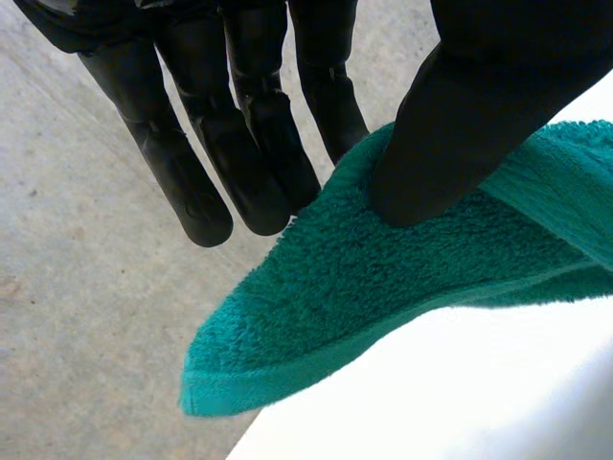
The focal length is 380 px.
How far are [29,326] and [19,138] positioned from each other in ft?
0.91

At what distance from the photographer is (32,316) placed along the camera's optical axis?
0.53 meters

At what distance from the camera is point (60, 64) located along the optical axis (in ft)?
1.94

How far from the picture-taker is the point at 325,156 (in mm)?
737

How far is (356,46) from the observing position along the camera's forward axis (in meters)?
0.80

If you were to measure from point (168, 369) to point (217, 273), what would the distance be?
0.17m

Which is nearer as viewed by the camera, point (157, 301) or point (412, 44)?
point (157, 301)

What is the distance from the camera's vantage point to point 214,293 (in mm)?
627

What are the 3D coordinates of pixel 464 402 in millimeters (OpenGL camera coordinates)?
(131, -142, -313)

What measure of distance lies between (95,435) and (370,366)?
16.25 inches

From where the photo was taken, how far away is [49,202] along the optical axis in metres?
0.56

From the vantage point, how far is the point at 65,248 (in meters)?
0.56

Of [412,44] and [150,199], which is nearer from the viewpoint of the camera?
[150,199]

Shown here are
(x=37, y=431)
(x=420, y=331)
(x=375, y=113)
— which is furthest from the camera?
(x=375, y=113)

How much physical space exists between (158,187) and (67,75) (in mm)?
224

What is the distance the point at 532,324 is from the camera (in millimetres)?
317

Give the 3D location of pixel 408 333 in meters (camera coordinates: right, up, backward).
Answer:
(0.121, -0.120, -0.448)

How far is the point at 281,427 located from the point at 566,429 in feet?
1.26

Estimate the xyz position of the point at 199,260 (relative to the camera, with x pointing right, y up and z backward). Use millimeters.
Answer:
(-180, -45, -626)

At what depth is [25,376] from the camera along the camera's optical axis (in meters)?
0.52

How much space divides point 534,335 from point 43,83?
2.393 feet

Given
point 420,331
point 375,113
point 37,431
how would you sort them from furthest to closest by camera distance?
point 375,113 → point 37,431 → point 420,331

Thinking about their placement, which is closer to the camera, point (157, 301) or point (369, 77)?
point (157, 301)
